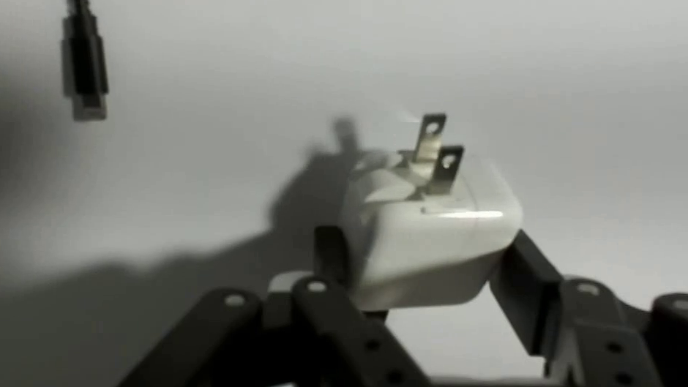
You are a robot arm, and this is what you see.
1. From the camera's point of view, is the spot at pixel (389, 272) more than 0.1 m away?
yep
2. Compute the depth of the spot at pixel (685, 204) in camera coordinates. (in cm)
22.5 cm
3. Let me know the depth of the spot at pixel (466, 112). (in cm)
17.7 cm
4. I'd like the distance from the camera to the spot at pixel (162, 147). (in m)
0.152 m
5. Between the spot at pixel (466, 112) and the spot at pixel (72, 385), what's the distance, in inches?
6.1 in
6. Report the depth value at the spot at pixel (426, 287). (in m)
0.158 m
